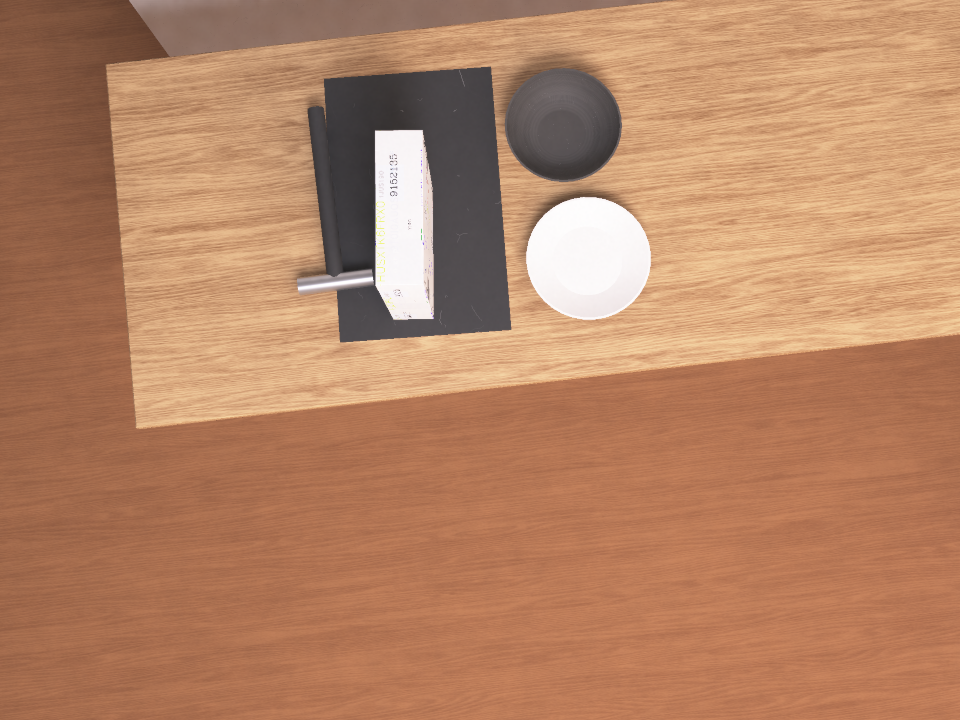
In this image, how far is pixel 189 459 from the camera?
2579 mm

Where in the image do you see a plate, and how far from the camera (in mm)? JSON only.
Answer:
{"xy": [588, 258], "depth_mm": 1773}

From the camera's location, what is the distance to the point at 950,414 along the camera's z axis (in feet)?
8.471

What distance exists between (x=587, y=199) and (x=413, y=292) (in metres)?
0.366

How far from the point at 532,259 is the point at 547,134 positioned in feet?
0.640

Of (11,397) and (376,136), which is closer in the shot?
(376,136)

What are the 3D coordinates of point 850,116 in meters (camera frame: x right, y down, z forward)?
(0.555, -0.365, 1.800)

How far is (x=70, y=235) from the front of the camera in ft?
8.645

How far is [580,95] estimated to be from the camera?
179.0 centimetres

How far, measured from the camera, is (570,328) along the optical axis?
1766 millimetres

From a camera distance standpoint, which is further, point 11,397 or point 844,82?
point 11,397

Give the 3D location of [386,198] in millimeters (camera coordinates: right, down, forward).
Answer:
(-116, -200, 1489)

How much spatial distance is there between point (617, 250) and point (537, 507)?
0.926 m

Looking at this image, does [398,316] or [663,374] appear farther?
[663,374]

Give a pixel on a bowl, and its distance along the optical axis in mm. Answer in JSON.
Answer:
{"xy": [563, 125], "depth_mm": 1796}

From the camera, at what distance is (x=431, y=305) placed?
1692mm

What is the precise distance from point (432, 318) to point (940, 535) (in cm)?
138.3

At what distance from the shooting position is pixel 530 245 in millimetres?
1756

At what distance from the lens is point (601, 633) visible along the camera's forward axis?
99.78 inches
